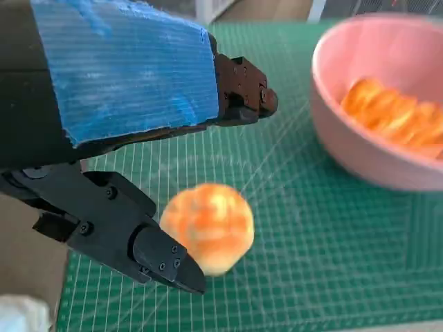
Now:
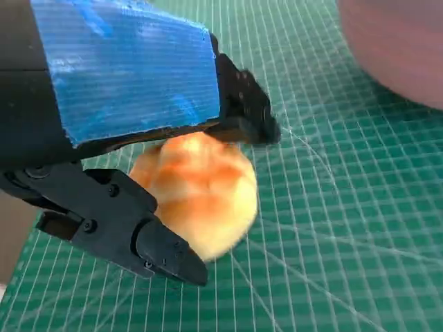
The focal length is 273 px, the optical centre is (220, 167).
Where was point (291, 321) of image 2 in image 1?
[273, 311]
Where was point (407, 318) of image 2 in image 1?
[336, 306]
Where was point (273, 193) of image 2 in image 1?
[260, 225]
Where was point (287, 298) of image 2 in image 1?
[270, 297]
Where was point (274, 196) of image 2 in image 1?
[261, 228]
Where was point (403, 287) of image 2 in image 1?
[335, 288]
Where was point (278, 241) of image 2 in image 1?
[264, 260]
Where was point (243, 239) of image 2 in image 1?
[241, 259]
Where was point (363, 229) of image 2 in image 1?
[315, 252]
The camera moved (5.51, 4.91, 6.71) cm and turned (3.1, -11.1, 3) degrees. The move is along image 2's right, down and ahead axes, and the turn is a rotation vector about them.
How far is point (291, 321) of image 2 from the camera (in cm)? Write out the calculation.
In image 1: (273, 311)
Lens distortion: small
Without the rotation = (273, 311) rotated by (-3.1, 11.1, -3) degrees = (342, 336)
Parallax in x = 342 - 291 = 51 px
Pixels from centre = 342 - 220 = 122 px
Depth = (focal length × move right - pixels from centre × move ahead) / parallax = (273 × 5.51 - 122 × 6.71) / 51 = (1504.23 - 818.62) / 51 = 685.61 / 51 = 13.4 cm
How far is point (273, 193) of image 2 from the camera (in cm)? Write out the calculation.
In image 1: (260, 225)
Lens distortion: small
Without the rotation = (260, 225) rotated by (-3.1, 11.1, -3) degrees = (321, 240)
Parallax in x = 321 - 273 = 48 px
Pixels from centre = 321 - 220 = 101 px
Depth = (focal length × move right - pixels from centre × move ahead) / parallax = (273 × 5.51 - 101 × 6.71) / 48 = (1504.23 - 677.71) / 48 = 826.52 / 48 = 17.2 cm
